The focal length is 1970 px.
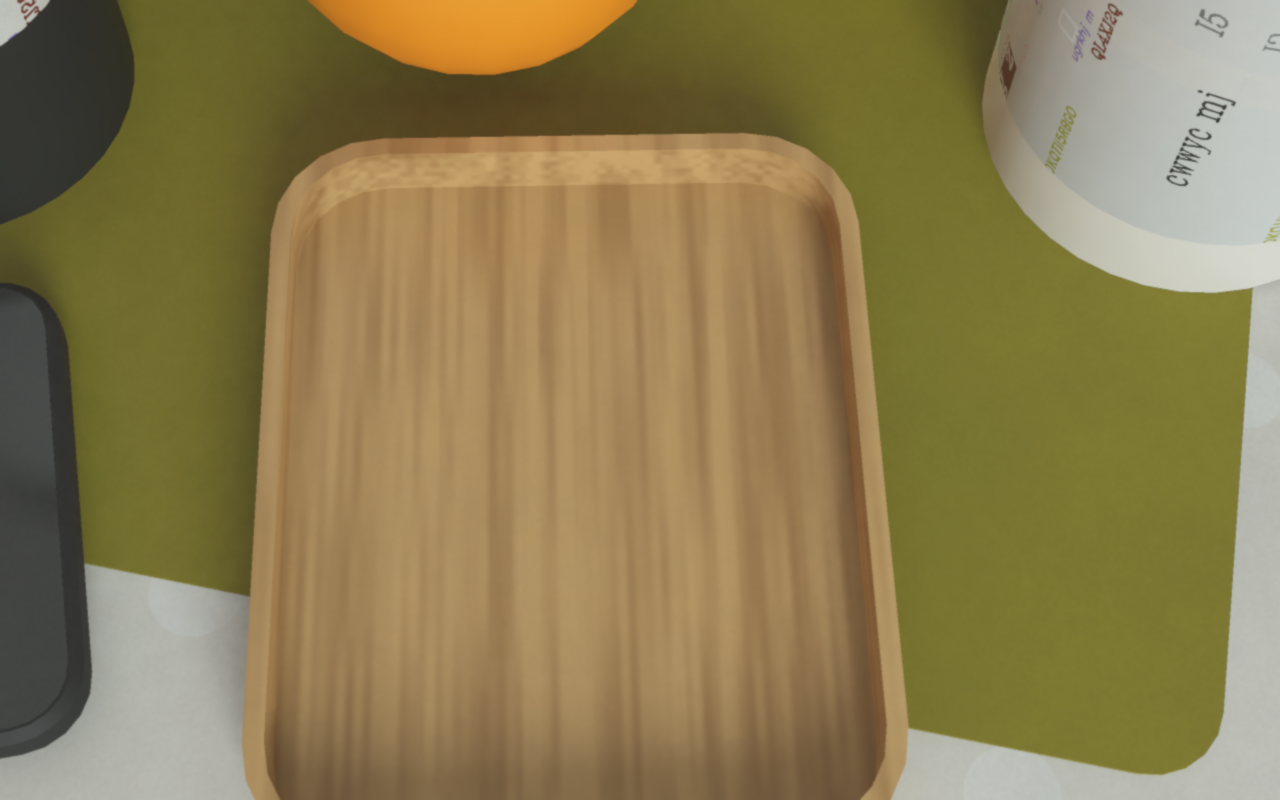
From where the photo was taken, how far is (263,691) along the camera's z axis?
10.83 inches

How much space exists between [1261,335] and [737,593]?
99mm

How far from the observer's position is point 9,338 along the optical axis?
30.5cm

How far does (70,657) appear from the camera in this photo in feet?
0.925

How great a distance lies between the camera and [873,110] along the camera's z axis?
338 mm

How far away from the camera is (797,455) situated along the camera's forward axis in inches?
12.00

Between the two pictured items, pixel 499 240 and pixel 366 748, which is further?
pixel 499 240

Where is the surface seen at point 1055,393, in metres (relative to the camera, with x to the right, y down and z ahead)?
(0.066, -0.001, 0.314)

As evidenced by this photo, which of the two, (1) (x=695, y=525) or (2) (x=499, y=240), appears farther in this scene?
(2) (x=499, y=240)

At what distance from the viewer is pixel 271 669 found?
28.0cm

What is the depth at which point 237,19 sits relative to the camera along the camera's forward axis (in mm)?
343

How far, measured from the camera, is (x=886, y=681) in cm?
27.8

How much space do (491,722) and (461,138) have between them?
0.095m

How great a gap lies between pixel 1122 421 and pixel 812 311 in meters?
0.052

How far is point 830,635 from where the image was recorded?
0.292 m

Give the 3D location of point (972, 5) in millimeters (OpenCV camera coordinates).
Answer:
(59, -70, 349)

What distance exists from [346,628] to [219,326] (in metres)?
0.058

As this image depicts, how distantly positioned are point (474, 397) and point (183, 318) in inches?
1.97

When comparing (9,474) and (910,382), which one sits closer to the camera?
(9,474)

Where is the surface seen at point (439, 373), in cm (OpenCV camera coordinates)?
(-3.2, -0.4, 31.0)

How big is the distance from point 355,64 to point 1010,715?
155mm
